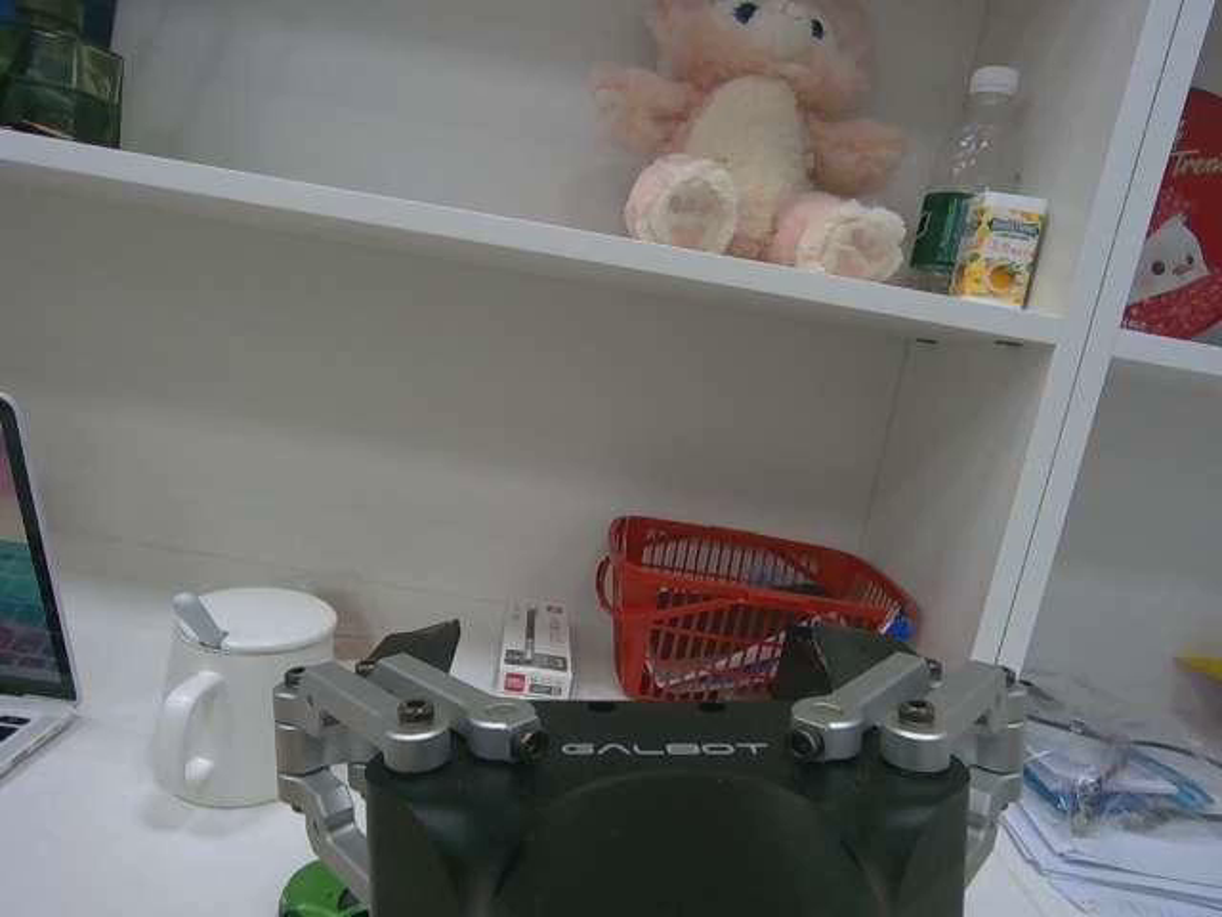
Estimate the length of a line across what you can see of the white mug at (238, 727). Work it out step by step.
Actual span ≈ 12.1 cm
Opposite edges: (225, 807), (262, 588)
Apparent span = √((262 - 225)² + (807 - 588)²) = 222 px
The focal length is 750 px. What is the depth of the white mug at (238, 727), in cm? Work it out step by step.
Distance from the camera = focal length · actual span / apparent span = 750 · 12.1 / 222 = 40.9 cm
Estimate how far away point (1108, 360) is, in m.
0.479
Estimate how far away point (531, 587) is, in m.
0.758
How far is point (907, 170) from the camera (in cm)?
68.0
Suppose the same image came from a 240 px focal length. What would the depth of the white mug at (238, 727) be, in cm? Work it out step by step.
Distance from the camera = focal length · actual span / apparent span = 240 · 12.1 / 222 = 13.1 cm
